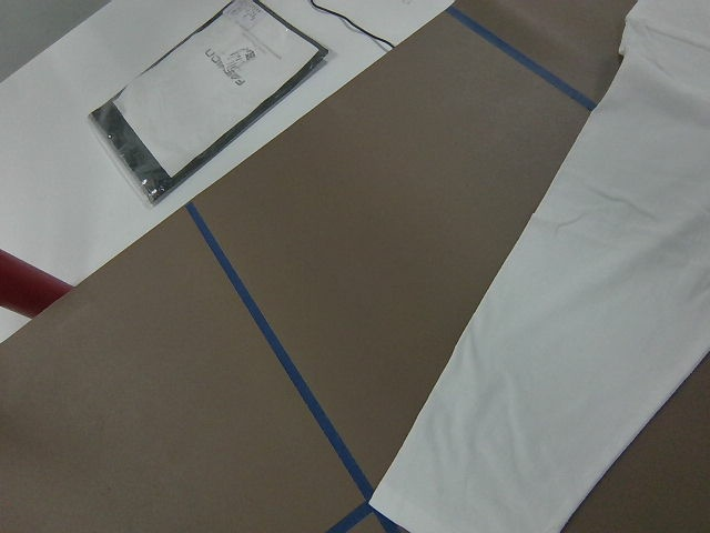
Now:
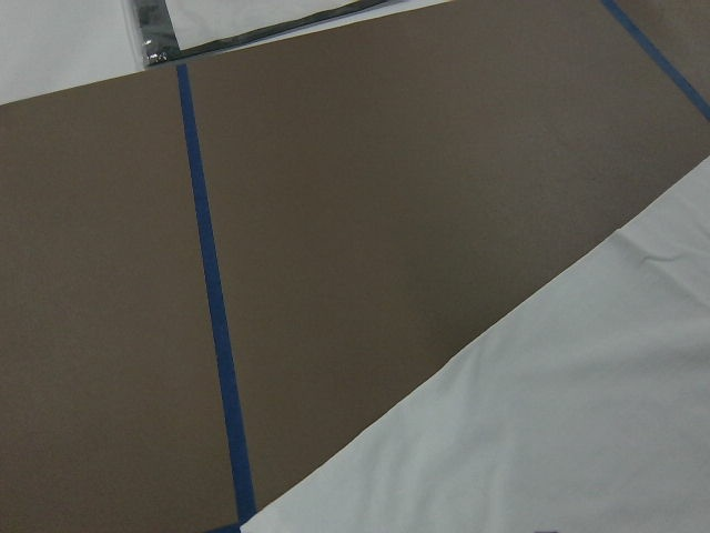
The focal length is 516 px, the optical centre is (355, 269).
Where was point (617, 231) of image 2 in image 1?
[533, 215]
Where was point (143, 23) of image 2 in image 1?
[133, 166]
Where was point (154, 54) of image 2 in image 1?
[154, 190]
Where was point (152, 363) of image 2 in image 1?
[269, 425]
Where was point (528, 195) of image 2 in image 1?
[467, 211]
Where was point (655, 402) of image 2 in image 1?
[593, 324]
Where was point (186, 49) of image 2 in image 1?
[175, 174]
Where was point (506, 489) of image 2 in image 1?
[518, 416]
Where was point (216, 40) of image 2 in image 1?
[195, 158]
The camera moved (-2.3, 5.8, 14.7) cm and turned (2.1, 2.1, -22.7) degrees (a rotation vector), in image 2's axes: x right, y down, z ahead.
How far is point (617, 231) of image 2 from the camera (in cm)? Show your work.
Same point in image 1: (533, 215)
Lens distortion: small
Without the rotation = (533, 215) rotated by (-2.1, -2.1, 22.7) degrees = (516, 302)
Parallax in x = 516 - 617 = -101 px
Pixels from centre = 516 - 355 = 161 px
Depth = (focal length * move right - pixels from centre * move ahead) / parallax = (516 * (-2.3) - 161 * 14.7) / (-101) = (-1186.8 - 2366.7) / (-101) = -3553.5 / (-101) = 35.2 cm
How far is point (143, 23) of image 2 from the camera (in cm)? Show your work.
Same point in image 1: (133, 166)
Lens distortion: small
Without the rotation = (133, 166) rotated by (-2.1, -2.1, 22.7) degrees = (167, 102)
Parallax in y = 102 - 23 = 79 px
Pixels from centre = 102 - 269 = -167 px
Depth = (focal length * move down - pixels from centre * move ahead) / parallax = (516 * 5.8 - (-167) * 14.7) / 79 = (2992.8 - (-2454.9)) / 79 = 5447.7 / 79 = 69.0 cm
